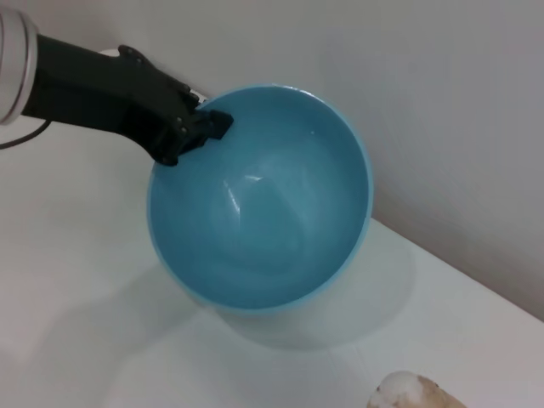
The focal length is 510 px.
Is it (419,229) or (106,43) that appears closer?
(419,229)

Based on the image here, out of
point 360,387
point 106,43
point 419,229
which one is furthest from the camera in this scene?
point 106,43

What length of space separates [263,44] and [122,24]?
0.262 m

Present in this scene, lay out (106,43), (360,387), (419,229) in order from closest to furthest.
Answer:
1. (360,387)
2. (419,229)
3. (106,43)

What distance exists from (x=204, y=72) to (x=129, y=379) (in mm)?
368

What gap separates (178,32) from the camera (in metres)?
0.587

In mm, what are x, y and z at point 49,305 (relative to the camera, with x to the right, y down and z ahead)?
(-172, 76, 393)

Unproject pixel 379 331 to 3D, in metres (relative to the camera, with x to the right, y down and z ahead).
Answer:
(0.072, 0.089, 0.365)

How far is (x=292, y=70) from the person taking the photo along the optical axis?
0.478m

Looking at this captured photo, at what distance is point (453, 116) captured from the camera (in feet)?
1.233

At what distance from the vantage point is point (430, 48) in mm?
360

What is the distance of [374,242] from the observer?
0.429 meters

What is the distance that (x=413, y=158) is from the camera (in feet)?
1.399

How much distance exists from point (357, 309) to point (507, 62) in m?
0.194

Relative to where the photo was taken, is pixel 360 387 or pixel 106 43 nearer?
pixel 360 387

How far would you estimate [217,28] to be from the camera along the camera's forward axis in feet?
1.742

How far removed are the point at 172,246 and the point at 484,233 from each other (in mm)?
246

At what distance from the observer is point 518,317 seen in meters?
0.370

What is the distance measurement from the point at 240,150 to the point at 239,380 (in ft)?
0.543

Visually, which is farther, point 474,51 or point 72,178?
point 72,178

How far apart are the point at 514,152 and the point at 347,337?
172mm

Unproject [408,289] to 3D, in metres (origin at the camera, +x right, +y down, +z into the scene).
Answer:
(0.099, 0.064, 0.392)

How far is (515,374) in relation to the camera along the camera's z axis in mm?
337
